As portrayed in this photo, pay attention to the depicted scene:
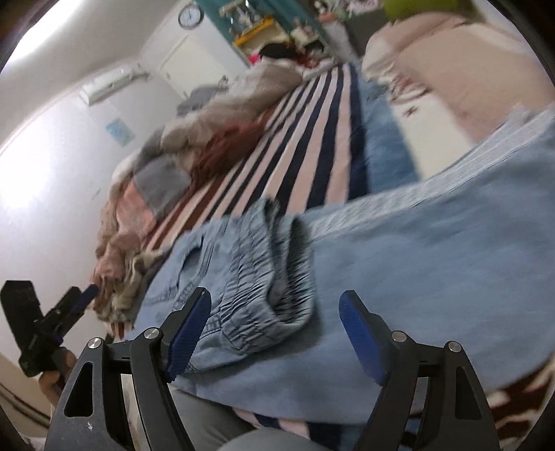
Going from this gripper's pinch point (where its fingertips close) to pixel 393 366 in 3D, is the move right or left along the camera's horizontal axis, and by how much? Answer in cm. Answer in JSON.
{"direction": "right", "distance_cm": 3.9}

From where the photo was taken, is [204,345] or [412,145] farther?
[412,145]

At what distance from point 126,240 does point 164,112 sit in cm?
319.1

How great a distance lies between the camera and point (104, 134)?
6.057 feet

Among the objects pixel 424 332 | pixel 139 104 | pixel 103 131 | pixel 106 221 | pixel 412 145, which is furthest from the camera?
pixel 139 104

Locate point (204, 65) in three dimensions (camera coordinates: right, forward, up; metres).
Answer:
(-1.025, 2.354, 2.601)

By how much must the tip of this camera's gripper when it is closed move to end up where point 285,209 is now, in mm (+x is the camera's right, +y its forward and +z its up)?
(19, 187, 77)

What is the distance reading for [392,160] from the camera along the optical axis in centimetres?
24.3

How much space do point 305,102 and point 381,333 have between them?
0.849 m

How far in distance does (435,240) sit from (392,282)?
0.044 meters

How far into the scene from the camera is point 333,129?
0.405 metres

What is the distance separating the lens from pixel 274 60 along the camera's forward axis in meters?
1.424

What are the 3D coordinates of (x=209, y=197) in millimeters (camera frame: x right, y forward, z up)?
(-174, 571, 107)

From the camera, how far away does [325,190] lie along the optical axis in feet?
0.950

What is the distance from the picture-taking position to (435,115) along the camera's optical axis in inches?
9.06

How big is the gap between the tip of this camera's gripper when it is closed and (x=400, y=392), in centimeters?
9.6

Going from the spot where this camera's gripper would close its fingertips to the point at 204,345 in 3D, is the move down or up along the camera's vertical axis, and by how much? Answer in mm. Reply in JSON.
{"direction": "down", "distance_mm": 66}

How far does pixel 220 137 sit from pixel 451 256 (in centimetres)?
64.5

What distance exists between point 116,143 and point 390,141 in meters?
2.947

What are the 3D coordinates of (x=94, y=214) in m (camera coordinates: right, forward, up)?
(-1.945, 1.736, 0.240)

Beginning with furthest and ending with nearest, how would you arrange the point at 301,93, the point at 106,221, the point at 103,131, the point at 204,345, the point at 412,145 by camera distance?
the point at 103,131 > the point at 301,93 > the point at 106,221 > the point at 412,145 > the point at 204,345

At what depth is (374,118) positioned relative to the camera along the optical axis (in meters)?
0.338

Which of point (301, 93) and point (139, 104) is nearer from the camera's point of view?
point (301, 93)

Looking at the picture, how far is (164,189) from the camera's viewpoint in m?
0.724

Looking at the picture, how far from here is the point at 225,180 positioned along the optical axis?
58.6 cm

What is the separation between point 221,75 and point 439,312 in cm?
354.7

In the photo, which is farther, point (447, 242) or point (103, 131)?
point (103, 131)
